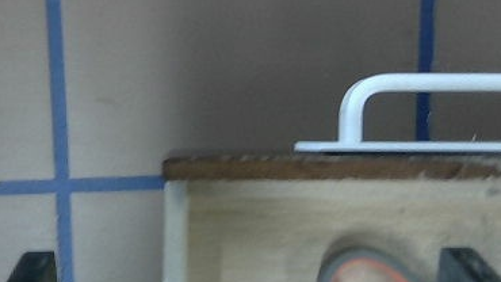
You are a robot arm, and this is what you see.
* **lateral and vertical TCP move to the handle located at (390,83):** 69 millimeters to the right / 21 millimeters up.
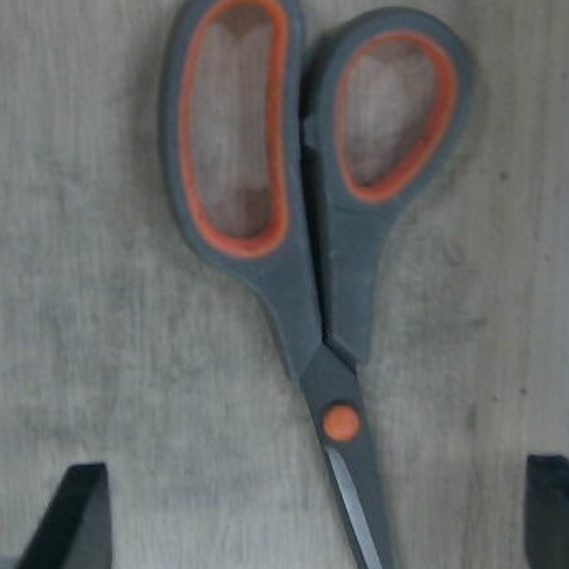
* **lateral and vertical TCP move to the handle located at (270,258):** 9 millimeters to the left / 41 millimeters up.
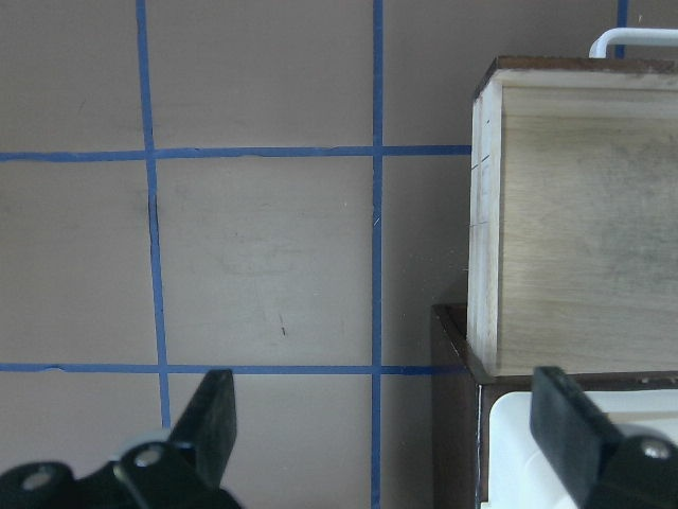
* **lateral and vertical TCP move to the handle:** 184 millimeters to the right / 153 millimeters up.
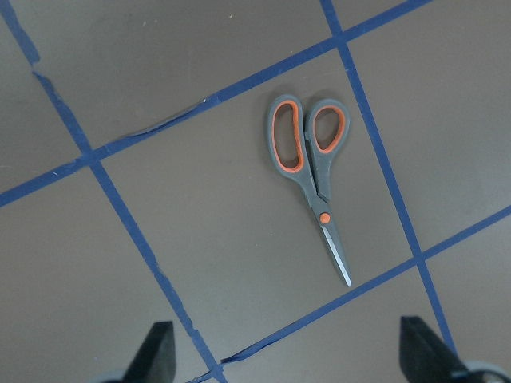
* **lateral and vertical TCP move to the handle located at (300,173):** 26 millimeters to the right / 57 millimeters up.
